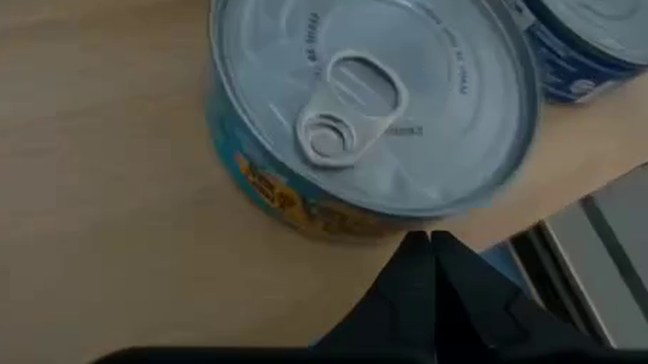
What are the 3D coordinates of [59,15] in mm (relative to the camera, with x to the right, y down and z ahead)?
(-68, -43, 128)

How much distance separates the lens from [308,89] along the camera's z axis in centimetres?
10.4

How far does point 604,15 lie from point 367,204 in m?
0.12

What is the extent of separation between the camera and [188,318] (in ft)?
0.37

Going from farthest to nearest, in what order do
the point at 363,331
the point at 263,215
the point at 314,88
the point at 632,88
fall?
the point at 632,88 > the point at 263,215 > the point at 314,88 > the point at 363,331

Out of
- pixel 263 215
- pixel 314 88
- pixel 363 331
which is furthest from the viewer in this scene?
pixel 263 215

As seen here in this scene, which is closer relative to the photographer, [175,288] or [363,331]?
[363,331]

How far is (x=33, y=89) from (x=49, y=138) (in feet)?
0.04

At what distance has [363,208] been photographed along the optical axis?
3.84 inches

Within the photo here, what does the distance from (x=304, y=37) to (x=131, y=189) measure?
5.5 cm

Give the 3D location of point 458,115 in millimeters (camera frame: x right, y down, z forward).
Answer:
(33, -17, 113)

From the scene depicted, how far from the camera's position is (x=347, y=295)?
12.5 centimetres

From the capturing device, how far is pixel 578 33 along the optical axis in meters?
0.14

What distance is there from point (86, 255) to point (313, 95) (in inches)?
2.43

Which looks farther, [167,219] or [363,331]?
[167,219]

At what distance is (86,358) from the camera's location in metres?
0.10

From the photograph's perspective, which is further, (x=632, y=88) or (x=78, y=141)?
(x=632, y=88)

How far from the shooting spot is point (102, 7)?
5.19 inches

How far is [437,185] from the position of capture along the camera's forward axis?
10.5 cm

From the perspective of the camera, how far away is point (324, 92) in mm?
104

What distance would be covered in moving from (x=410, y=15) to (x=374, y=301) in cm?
8.0

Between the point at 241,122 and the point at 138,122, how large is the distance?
40mm

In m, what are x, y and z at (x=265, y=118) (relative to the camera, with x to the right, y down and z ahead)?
(-0.012, -0.013, 0.100)
